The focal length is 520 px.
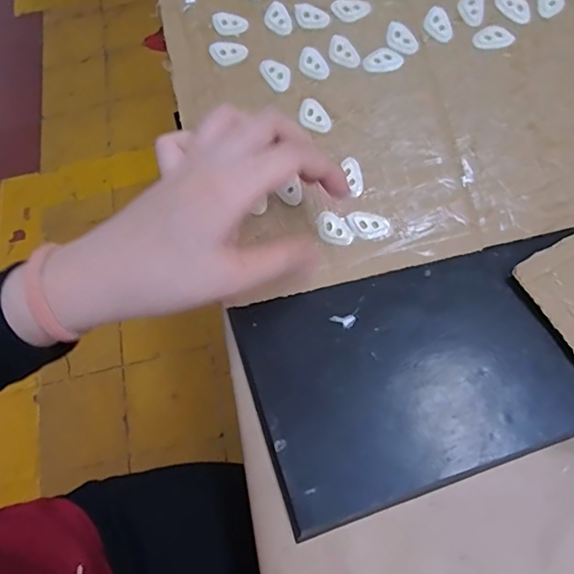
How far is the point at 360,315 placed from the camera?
0.310m

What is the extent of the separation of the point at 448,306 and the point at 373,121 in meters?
0.129

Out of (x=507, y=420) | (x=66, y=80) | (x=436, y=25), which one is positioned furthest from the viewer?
(x=66, y=80)

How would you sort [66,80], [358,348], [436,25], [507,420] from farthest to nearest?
[66,80]
[436,25]
[358,348]
[507,420]

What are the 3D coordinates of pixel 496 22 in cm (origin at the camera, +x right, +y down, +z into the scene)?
(13.8, -17.4, 34.2)

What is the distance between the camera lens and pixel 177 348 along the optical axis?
1.130 meters

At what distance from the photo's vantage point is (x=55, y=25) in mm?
1571

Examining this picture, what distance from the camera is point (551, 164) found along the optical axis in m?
0.320

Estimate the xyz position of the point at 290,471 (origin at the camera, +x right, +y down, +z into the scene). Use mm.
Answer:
(2, 99, 279)

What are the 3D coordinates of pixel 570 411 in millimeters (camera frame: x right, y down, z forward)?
(149, 65, 272)

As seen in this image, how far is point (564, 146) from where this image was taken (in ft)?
1.057

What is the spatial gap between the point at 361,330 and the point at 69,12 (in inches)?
66.58

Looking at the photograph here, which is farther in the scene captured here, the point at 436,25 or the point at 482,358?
the point at 436,25

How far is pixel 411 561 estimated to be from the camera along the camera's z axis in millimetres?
276

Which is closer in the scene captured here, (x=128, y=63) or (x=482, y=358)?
(x=482, y=358)

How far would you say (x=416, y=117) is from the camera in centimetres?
33.6

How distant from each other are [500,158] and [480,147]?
0.046ft

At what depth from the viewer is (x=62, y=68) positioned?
1471 mm

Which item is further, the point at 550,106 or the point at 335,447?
the point at 550,106

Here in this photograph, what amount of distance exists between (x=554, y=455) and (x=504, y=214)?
142 millimetres

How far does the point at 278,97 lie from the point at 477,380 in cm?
21.8

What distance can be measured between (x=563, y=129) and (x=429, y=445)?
0.212 m

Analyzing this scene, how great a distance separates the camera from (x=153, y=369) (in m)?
1.135
